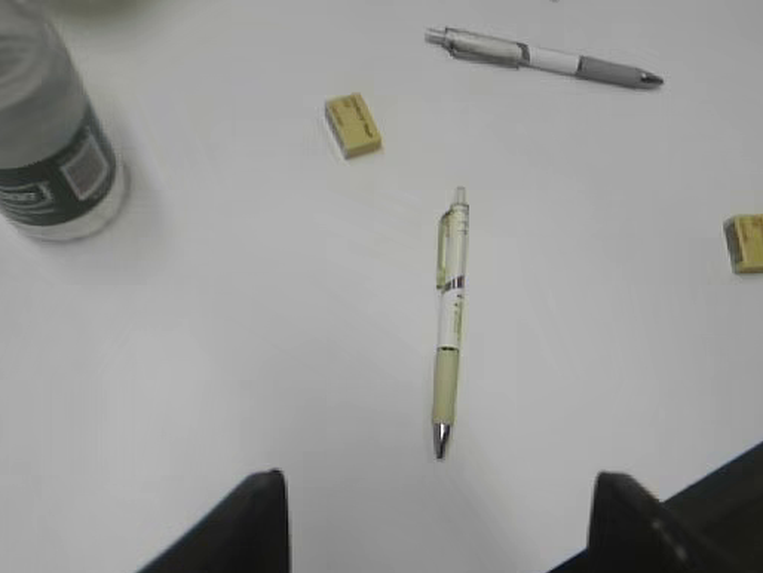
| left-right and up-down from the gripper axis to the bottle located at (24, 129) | 15.4 cm left and 4.6 cm up |
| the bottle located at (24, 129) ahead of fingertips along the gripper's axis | 18.6 cm |
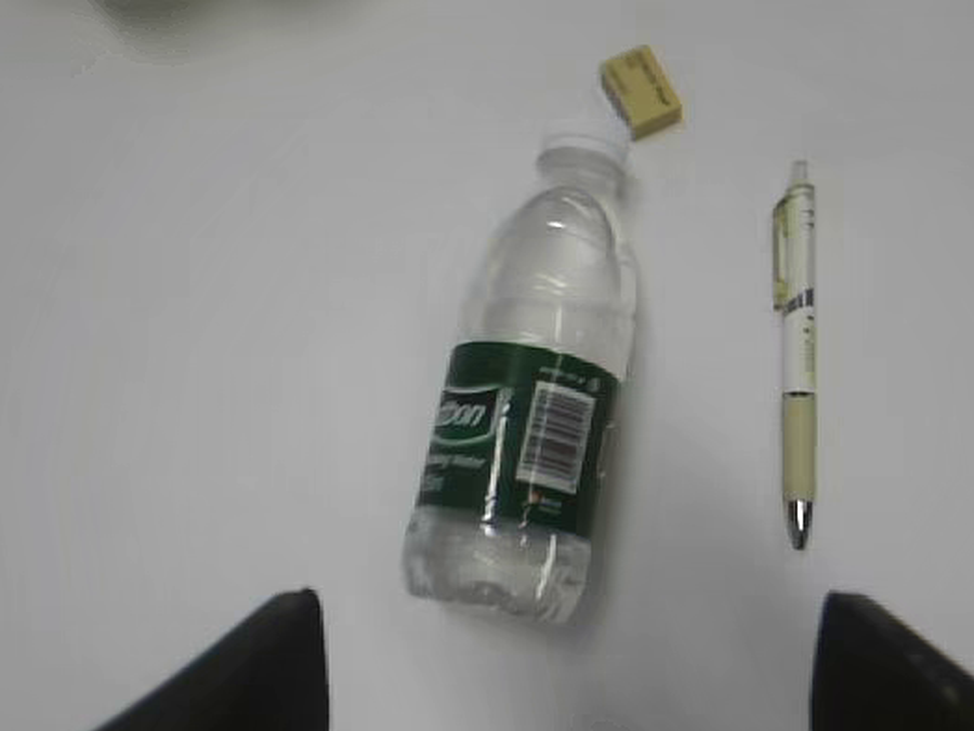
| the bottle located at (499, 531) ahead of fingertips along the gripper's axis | 13.9 cm |
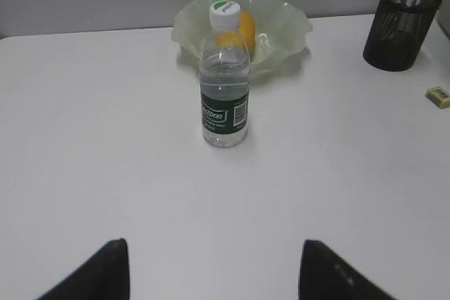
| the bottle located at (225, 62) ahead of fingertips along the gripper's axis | 31.7 cm |
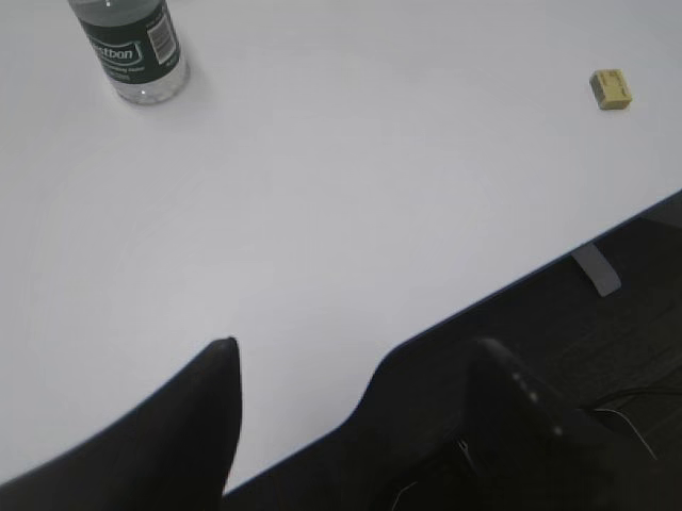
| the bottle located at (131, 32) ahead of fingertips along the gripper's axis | 26.9 cm |
